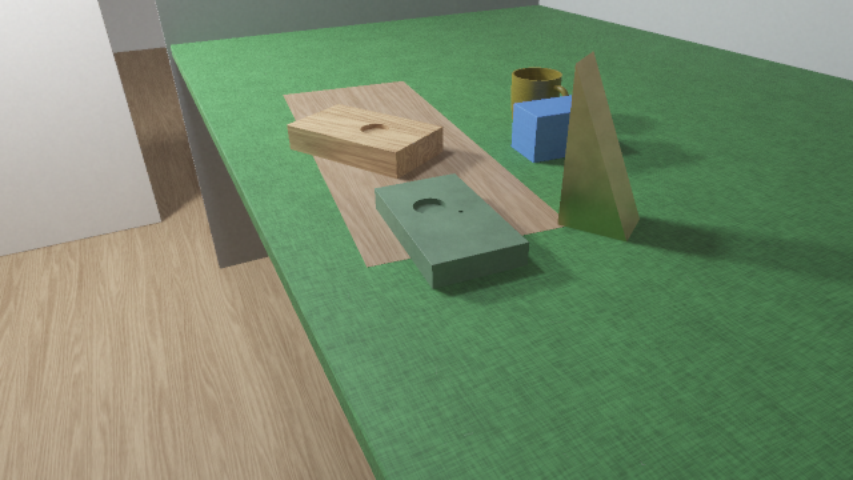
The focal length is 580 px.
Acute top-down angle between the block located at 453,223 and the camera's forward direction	21 deg
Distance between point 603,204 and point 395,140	31 centimetres
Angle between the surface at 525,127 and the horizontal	90 deg
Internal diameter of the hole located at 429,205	4 centimetres
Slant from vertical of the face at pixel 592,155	0 deg
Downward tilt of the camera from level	31 deg
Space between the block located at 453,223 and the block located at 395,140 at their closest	7 centimetres
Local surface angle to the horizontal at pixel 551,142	90 deg
